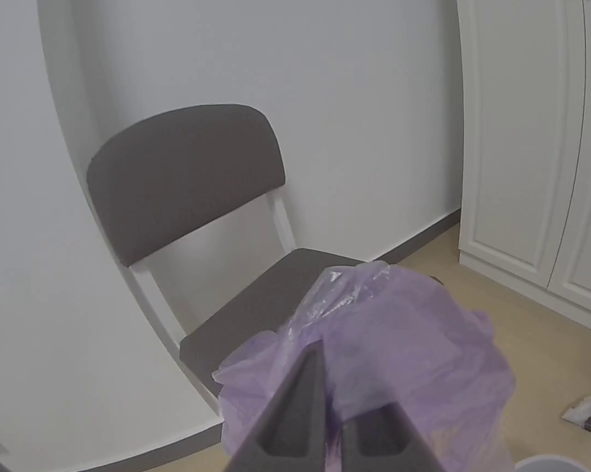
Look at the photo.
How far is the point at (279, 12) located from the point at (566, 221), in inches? 41.4 inches
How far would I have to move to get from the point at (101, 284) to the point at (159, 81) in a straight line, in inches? 18.6 inches
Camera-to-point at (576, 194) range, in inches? 22.4 inches
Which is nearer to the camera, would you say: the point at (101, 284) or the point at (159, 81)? The point at (101, 284)
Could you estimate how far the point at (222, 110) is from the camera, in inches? 19.8 inches
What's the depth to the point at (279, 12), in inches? 24.9 inches
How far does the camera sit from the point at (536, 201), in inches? 27.5 inches
